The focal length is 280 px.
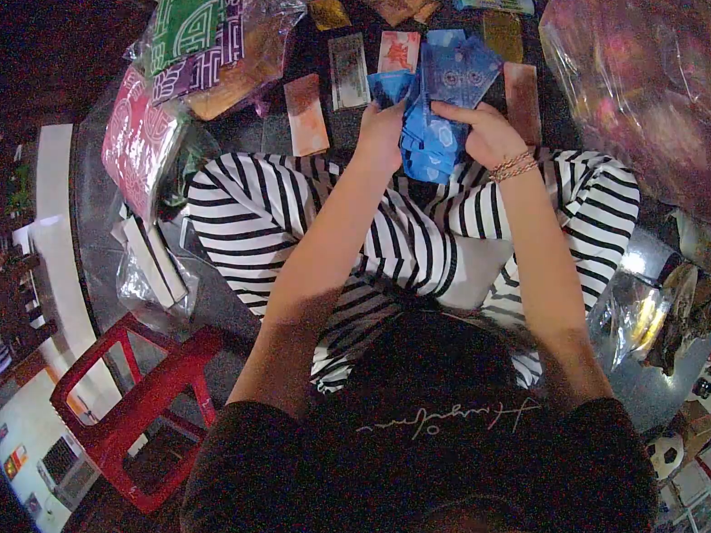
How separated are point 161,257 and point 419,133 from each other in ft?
2.225

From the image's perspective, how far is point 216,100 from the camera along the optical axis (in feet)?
1.224

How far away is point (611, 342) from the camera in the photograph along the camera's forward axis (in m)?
0.288

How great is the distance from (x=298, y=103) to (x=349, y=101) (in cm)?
9.6

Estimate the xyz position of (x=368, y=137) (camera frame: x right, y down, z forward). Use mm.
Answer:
(11, -149, 299)

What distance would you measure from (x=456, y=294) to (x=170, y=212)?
673 mm

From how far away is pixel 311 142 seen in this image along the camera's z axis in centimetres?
45.5

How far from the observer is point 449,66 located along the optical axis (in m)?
0.272

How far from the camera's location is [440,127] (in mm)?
300

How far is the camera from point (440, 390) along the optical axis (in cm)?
33.6

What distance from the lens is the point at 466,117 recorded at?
280mm

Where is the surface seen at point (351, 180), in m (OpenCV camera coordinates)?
(-0.006, -0.097, 0.305)

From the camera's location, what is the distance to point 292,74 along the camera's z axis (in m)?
0.418

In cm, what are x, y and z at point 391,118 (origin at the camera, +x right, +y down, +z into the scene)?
(3.9, -17.6, 29.9)

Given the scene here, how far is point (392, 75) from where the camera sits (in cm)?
29.8
